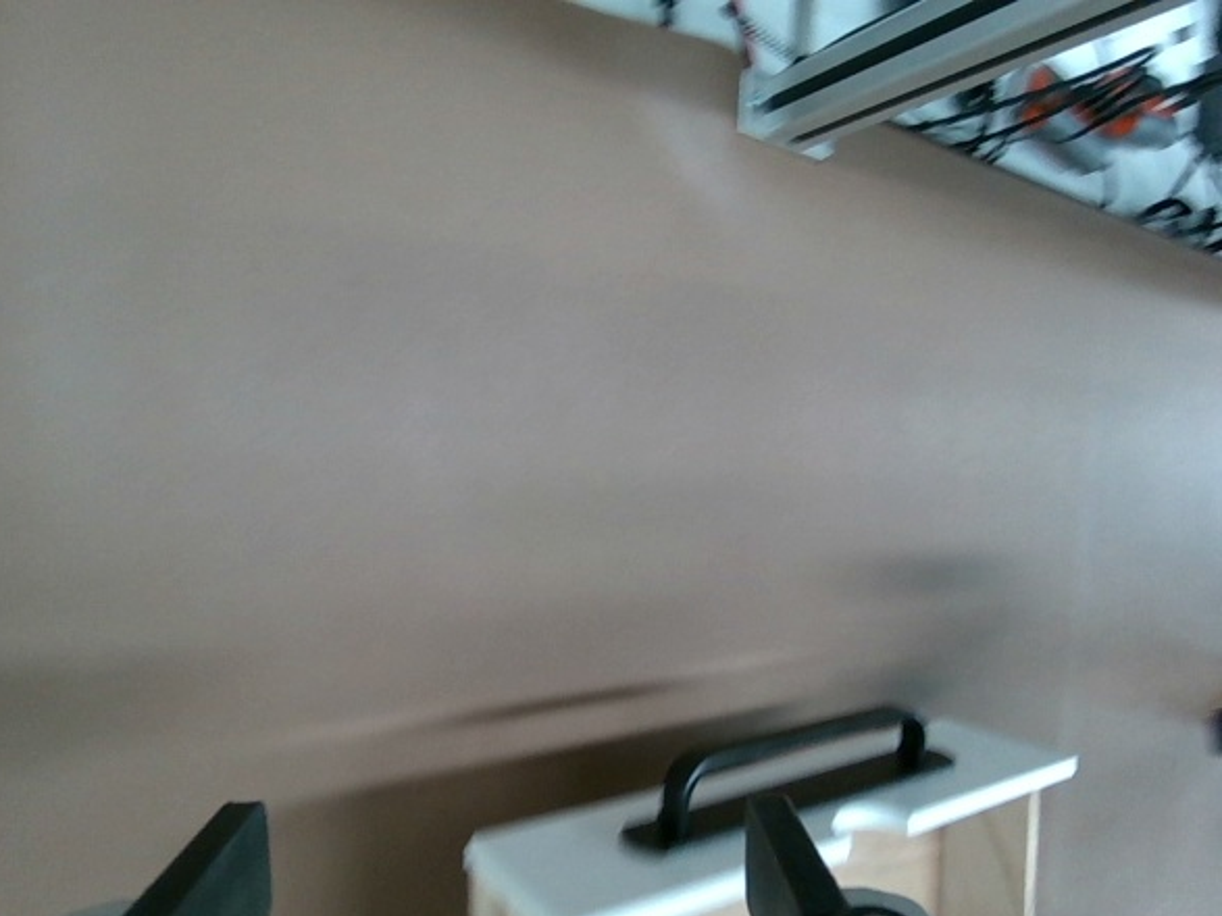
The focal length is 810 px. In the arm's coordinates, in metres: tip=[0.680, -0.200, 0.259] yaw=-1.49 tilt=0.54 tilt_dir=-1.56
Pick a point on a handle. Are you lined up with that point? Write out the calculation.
Handle: pixel (702, 760)
Spot straight below the gripper: (260, 584)
Gap right in the image ≈ 0.146 m
Gap up in the image ≈ -0.068 m
Image right, in the arm's axes = (cos(yaw), sin(yaw)) = (cos(-1.49), sin(-1.49)) = (0.081, -0.997)
Image up, in the arm's axes = (-sin(yaw), cos(yaw)) = (0.997, 0.081)
Move = gap right × image right + gap up × image up = 0.146 × (0.081, -0.997) + (-0.068) × (0.997, 0.081) = (-0.056, -0.151) m
Goal = tip + move = (0.680, -0.200) + (-0.056, -0.151) = (0.624, -0.351) m
Distance to move = √((-0.056)² + (-0.151)²) = 0.161 m
Lined up (within 0.02 m)? 0.161 ≥ 0.02, so no
